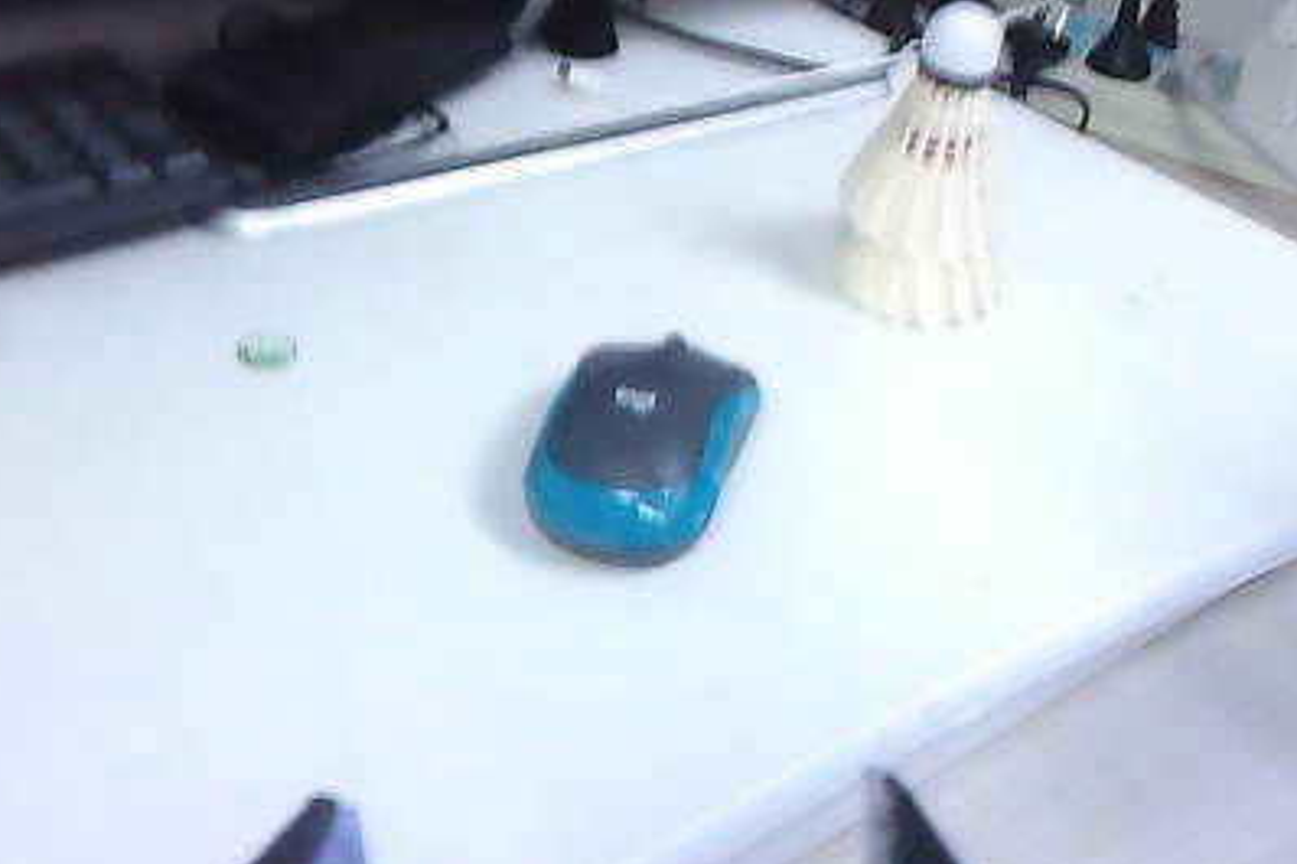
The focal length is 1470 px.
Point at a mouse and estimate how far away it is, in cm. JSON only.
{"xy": [646, 425], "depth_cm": 40.6}
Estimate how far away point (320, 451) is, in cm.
43.9
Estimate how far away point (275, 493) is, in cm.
42.1
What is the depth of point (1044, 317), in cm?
53.9
